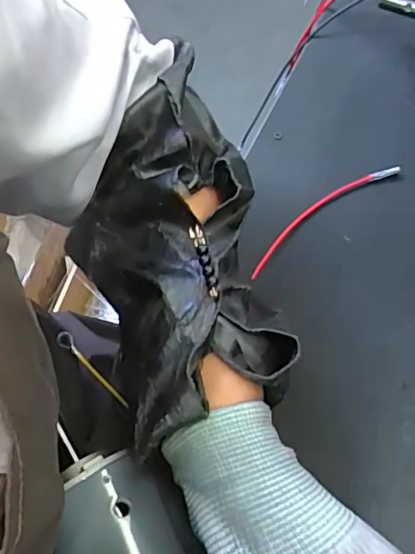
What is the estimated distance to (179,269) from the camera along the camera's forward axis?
0.813 ft

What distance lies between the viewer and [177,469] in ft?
0.75

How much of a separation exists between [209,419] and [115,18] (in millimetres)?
186

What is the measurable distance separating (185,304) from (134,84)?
11.3cm

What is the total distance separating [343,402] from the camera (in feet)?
1.12

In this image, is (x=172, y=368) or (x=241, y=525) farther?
(x=172, y=368)

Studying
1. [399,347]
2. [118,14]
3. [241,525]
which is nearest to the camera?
[241,525]

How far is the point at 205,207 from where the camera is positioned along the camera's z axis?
273 mm

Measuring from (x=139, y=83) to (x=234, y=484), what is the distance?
0.19m

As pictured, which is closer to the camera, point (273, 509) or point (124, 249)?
point (273, 509)

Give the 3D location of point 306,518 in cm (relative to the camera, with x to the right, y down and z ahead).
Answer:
(3.7, 9.0, 19.8)

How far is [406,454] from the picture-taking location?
0.33 m

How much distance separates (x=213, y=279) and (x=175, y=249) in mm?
31

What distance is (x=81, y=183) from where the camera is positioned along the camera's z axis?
24.6cm

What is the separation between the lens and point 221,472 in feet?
0.68

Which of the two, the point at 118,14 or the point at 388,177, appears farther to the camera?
the point at 388,177

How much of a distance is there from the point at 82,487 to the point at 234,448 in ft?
0.29

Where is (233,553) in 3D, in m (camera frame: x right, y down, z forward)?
(0.010, 0.102, 0.195)

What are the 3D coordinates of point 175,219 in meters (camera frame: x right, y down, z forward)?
(-0.015, -0.027, 0.253)

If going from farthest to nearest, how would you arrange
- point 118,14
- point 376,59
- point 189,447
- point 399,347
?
point 376,59
point 399,347
point 118,14
point 189,447

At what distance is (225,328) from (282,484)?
0.221 feet

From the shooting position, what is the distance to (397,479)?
0.32 m

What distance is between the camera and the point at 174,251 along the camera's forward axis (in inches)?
10.04
